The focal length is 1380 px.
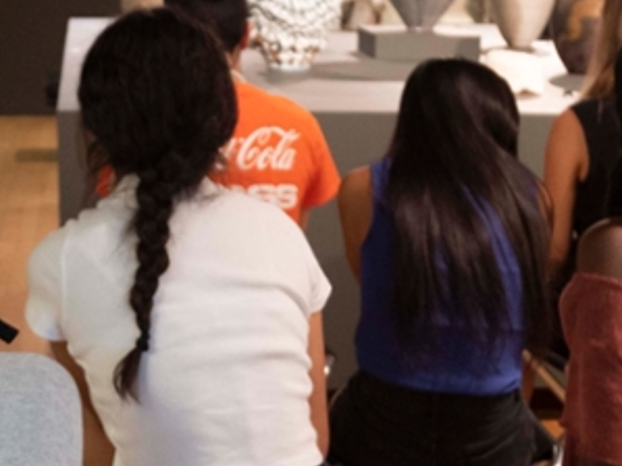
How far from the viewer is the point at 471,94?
2.29 metres

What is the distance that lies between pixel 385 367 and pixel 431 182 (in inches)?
12.2

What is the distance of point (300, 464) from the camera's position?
5.92 ft

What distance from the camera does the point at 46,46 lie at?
8.55 m

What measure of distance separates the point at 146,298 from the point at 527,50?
269 centimetres

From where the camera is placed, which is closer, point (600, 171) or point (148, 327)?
point (148, 327)

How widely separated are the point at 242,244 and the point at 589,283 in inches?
17.1

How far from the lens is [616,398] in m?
1.57

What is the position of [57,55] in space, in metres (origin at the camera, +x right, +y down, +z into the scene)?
(-1.60, -1.12, 8.59)

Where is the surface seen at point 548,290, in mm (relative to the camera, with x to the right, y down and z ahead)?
(405, 97, 2398)

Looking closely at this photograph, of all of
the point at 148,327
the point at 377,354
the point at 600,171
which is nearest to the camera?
the point at 148,327

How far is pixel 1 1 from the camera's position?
8.46 meters

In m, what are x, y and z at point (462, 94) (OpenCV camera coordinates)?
(0.25, -0.23, 2.29)

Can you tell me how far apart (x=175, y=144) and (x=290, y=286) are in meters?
0.23

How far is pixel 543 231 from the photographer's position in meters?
2.32

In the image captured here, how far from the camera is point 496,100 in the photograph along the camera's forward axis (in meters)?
2.31

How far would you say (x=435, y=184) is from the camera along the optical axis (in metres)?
2.23

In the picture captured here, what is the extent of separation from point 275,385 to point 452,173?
2.05 feet

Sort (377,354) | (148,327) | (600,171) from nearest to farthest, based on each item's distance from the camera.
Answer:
(148,327) → (377,354) → (600,171)

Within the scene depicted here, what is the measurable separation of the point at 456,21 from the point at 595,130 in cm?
192

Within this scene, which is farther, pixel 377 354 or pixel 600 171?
pixel 600 171

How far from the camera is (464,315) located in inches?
86.2
